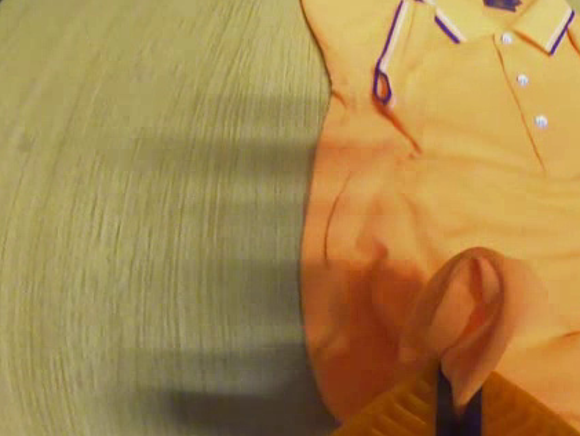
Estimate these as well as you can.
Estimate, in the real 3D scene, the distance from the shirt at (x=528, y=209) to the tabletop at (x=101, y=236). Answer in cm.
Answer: About 24.2 cm apart.
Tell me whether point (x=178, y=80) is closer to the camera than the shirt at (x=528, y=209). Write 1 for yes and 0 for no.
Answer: 0
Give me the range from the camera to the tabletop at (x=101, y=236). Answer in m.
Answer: Approximately 0.230 m.
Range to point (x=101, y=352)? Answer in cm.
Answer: Somewhere near 20.3 cm.
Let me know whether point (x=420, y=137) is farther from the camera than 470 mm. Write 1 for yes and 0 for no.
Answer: 0
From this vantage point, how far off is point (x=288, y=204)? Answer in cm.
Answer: Somewhere near 23.4 cm.
